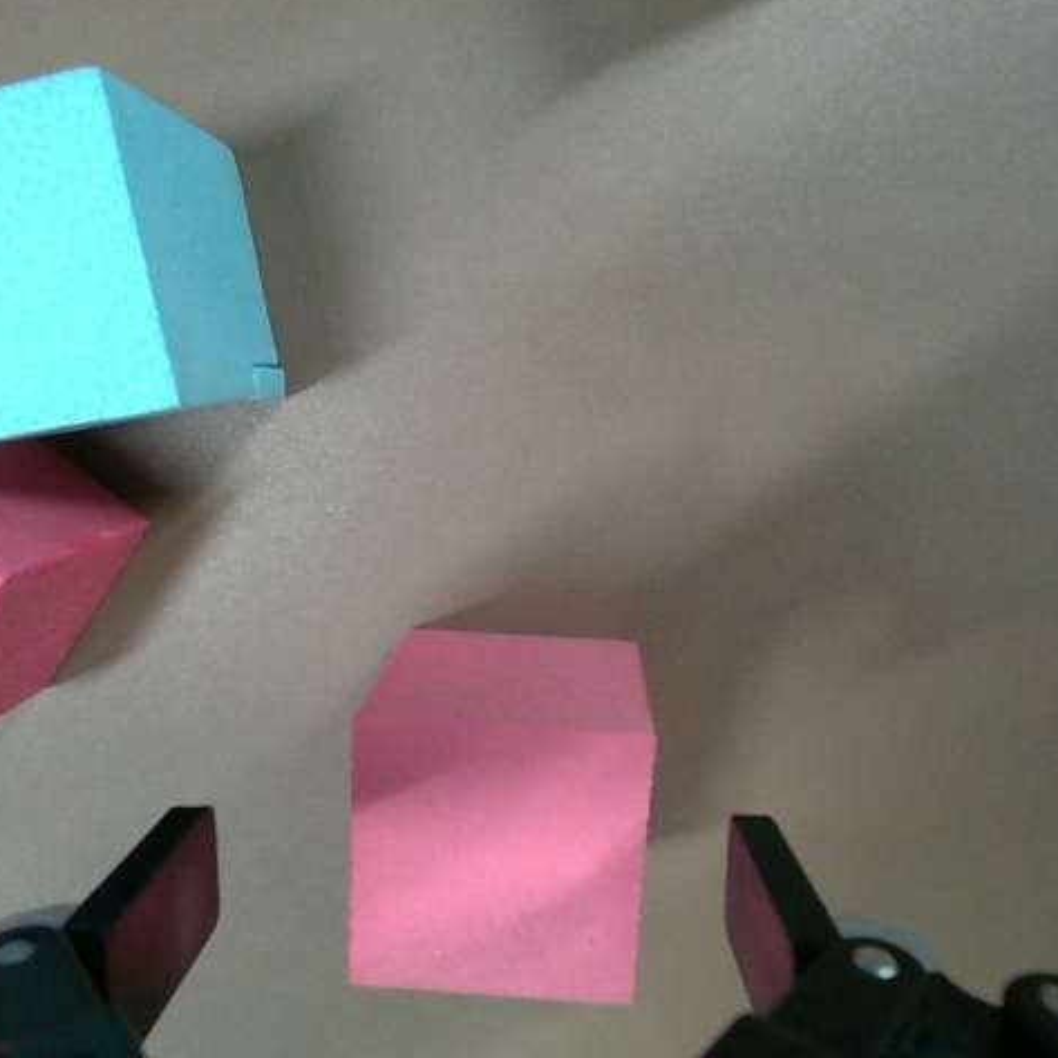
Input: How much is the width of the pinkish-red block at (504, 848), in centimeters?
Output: Roughly 5.9 centimeters.
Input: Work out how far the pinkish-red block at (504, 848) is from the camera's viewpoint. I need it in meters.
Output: Depth: 0.173 meters.
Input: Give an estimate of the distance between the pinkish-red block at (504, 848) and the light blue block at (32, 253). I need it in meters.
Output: 0.142 meters or so.
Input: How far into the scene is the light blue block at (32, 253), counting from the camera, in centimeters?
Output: The camera is 15.3 centimeters from the light blue block at (32, 253).
